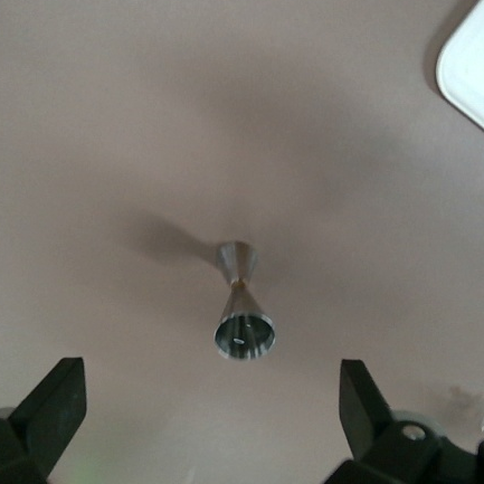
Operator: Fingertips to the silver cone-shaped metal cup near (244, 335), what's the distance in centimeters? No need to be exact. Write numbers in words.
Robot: Eighteen centimetres
